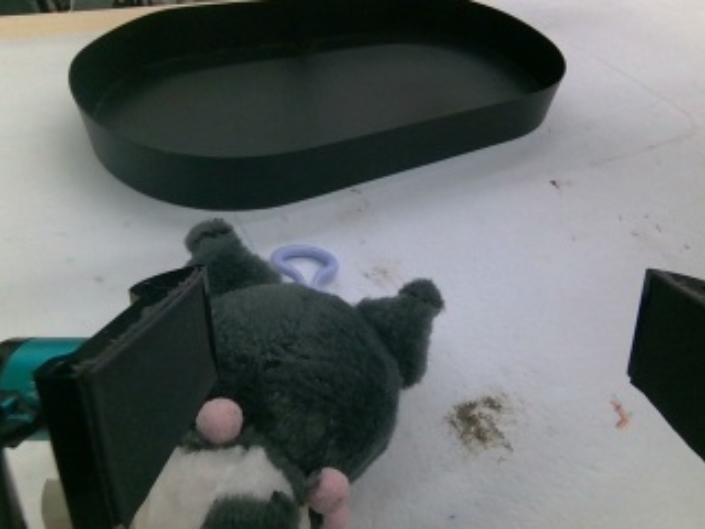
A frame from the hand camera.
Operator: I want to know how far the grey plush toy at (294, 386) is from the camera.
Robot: roughly 115 mm
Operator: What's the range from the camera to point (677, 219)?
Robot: roughly 257 mm
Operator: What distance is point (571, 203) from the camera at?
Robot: roughly 257 mm
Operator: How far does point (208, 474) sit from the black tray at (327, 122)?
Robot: roughly 223 mm
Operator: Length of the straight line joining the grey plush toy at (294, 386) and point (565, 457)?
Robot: roughly 107 mm
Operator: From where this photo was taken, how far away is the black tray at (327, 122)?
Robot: roughly 283 mm
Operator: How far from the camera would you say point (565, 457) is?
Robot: roughly 162 mm
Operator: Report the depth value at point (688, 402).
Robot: roughly 78 mm
